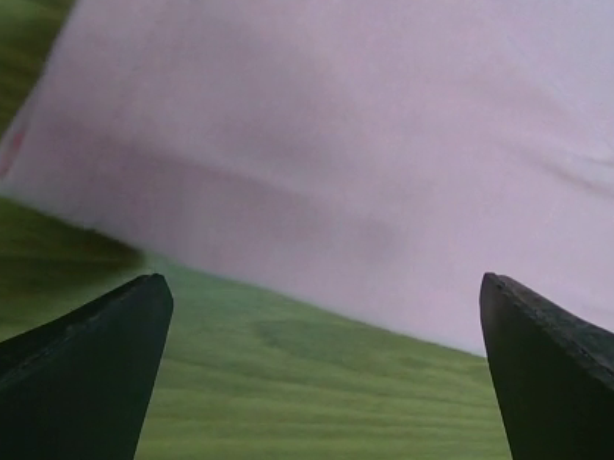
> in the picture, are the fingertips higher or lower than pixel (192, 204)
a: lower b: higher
a
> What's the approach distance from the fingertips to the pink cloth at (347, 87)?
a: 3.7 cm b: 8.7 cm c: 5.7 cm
c
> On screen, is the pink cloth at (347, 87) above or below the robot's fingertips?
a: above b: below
a
